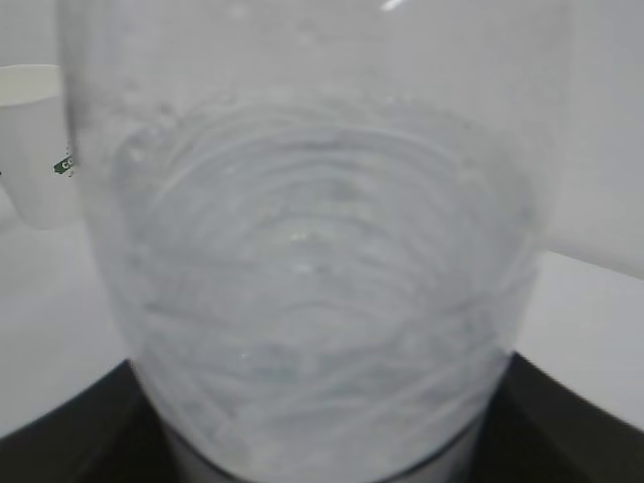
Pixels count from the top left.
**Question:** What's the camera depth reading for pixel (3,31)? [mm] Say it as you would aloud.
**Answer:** Six hundred four millimetres

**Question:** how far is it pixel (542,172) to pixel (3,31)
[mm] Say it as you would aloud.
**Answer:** Six hundred thirty-two millimetres

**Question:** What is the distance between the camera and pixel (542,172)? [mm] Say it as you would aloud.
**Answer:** Three hundred eighty-eight millimetres

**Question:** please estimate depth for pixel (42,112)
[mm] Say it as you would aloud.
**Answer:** Three hundred ninety-nine millimetres

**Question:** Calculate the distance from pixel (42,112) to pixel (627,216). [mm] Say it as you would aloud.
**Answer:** Four hundred seventy-one millimetres

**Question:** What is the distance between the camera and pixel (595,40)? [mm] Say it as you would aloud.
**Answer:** Three hundred thirty-nine millimetres

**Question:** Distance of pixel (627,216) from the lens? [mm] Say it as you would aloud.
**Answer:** Three hundred ninety-one millimetres

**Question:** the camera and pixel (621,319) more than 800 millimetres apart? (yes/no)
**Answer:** No

